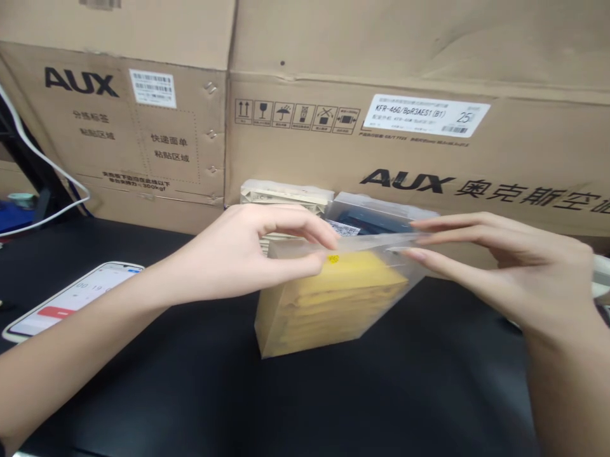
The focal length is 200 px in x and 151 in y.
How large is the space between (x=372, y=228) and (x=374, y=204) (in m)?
0.05

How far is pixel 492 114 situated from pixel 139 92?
0.49 m

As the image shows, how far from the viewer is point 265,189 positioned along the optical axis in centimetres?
32.5

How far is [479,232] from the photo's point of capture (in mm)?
170

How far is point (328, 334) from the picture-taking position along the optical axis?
0.817 feet

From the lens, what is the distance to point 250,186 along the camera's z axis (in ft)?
1.04

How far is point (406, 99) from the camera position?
28.8cm

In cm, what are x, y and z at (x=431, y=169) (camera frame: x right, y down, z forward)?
(18.8, -11.8, 34.0)

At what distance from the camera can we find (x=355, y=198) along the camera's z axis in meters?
0.33

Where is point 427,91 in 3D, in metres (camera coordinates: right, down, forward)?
(0.151, -0.230, 0.284)

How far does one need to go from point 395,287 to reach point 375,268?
1.88 inches

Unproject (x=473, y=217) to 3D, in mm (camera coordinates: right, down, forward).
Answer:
(133, -12, 187)

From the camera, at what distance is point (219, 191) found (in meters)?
0.38

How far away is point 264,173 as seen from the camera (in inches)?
13.94

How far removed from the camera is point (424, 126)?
30.5cm
